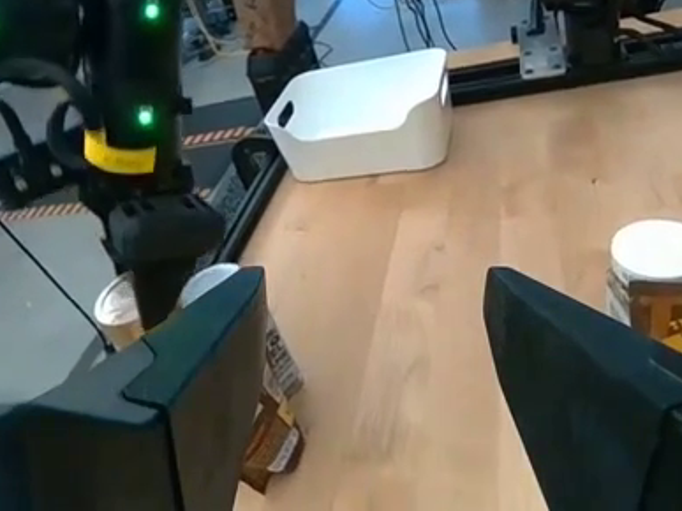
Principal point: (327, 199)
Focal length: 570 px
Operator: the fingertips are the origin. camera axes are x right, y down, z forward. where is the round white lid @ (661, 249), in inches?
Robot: (6.2, 0.2, 6.8)
